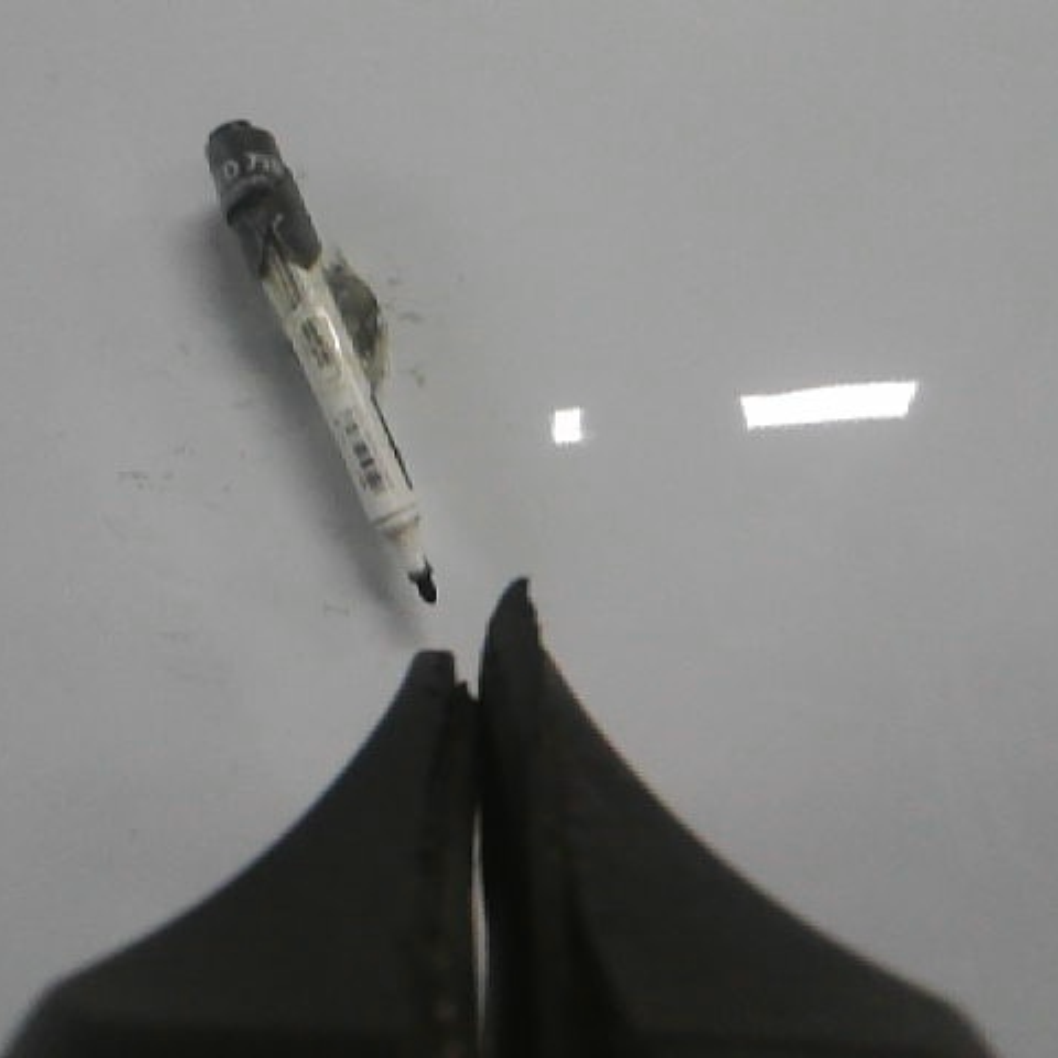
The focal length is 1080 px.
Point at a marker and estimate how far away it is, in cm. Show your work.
Position in the image: (318, 360)
Opposite edges: (233, 121), (420, 509)
Apparent span = sqrt((420 - 233)**2 + (509 - 121)**2) = 431 px
Physical span ~ 11.4 cm
Depth = focal length * physical span / apparent span = 1080 * 11.4 / 431 = 28.6 cm
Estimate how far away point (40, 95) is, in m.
0.316
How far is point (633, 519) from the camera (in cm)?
31.6
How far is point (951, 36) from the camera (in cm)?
31.7
